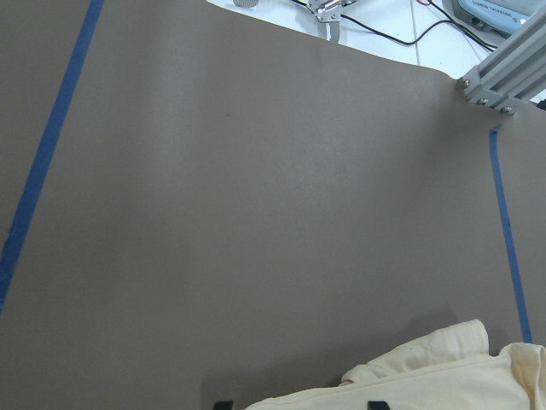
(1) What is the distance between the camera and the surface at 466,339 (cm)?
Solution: 30.1 centimetres, roughly.
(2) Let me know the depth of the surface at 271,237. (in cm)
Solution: Close to 29.9 centimetres.
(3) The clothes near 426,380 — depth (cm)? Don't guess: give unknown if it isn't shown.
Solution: 27.8 centimetres, roughly.
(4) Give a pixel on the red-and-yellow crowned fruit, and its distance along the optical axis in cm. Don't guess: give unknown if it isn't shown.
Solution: unknown
